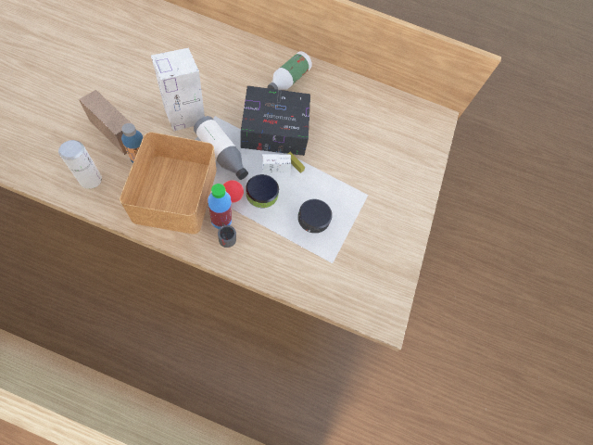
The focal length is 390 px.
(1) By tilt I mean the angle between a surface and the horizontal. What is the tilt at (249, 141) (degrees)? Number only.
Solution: 90
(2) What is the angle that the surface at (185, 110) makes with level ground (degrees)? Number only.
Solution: 90
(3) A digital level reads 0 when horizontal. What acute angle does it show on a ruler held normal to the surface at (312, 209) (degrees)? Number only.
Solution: 90
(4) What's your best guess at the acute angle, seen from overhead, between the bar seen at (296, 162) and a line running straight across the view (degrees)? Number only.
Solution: 49
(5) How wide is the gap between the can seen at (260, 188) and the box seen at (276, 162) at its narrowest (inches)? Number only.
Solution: 1
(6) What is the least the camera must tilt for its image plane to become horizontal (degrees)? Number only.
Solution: 27
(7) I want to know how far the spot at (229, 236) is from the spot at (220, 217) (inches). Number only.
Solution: 3
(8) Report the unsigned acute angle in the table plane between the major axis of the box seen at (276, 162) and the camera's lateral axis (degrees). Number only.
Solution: 5
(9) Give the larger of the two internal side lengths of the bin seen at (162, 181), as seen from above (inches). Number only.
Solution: 8
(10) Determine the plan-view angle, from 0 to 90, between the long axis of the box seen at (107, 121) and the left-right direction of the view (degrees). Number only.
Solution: 43
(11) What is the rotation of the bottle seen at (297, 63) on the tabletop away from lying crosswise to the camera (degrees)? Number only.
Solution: 53
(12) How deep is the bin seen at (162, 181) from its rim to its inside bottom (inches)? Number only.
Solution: 4
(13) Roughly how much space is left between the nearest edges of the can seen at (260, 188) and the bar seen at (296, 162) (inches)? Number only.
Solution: 3
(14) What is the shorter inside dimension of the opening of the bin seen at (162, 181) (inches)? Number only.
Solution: 7
